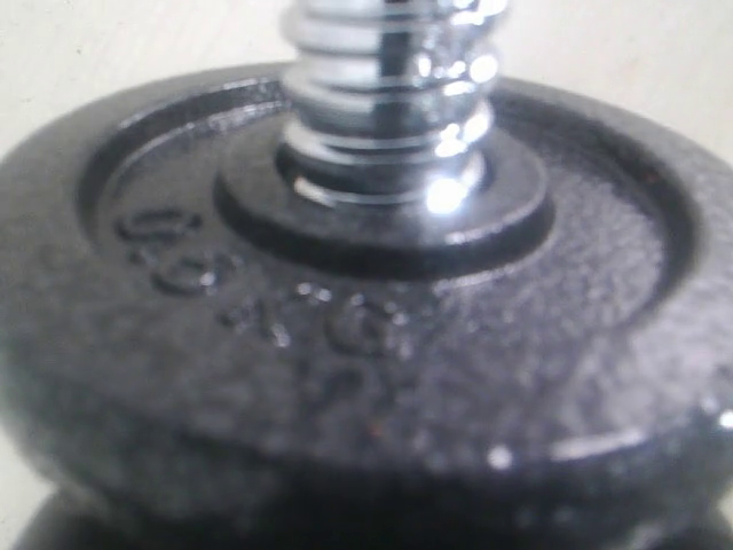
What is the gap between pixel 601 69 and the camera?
19.1 centimetres

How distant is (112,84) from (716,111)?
201 millimetres

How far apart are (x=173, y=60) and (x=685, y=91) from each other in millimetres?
171

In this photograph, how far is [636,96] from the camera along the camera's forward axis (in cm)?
19.2

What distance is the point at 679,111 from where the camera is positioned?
19.1cm

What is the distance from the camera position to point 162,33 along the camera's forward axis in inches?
7.31

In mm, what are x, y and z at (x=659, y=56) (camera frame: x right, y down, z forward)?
(98, -64, 190)

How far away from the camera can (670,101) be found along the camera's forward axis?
0.191 metres

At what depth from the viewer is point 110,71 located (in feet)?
0.614

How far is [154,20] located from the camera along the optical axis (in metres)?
0.185

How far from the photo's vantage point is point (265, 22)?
187 millimetres

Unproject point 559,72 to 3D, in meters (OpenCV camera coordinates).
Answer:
(0.065, -0.059, 0.190)

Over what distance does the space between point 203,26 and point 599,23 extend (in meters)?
0.131

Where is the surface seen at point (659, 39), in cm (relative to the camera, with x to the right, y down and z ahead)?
(9.8, -7.0, 18.9)

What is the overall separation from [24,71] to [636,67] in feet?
0.665

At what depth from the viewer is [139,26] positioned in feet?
0.608
